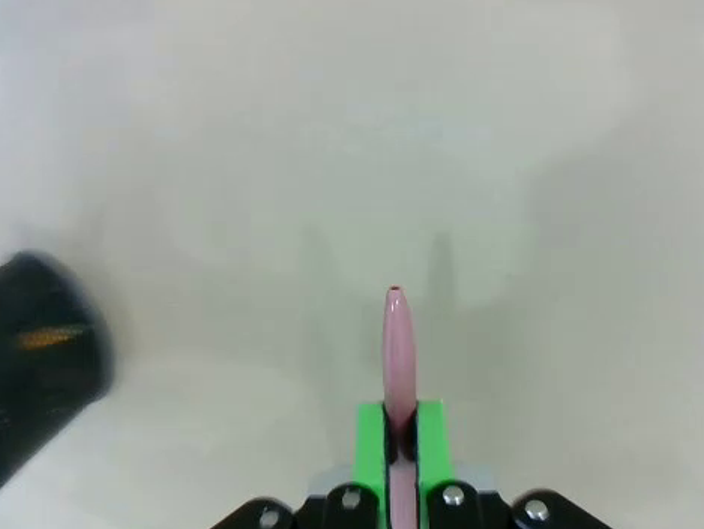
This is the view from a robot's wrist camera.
Relative to the camera, the spot at pixel (x=395, y=148) sits at a depth of sixteen centimetres.
Comparing the spot at pixel (x=33, y=105) and the spot at pixel (x=449, y=250), the more distant object is the spot at pixel (x=33, y=105).
Straight-line distance, the spot at pixel (x=74, y=164) to the spot at pixel (x=395, y=148): thirteen centimetres.
Measured in 3D, the distance from the spot at pixel (x=254, y=405) to the spot at pixel (x=314, y=325) is five centimetres.
The distance from the camera to the spot at pixel (x=254, y=405) is twenty-one centimetres.
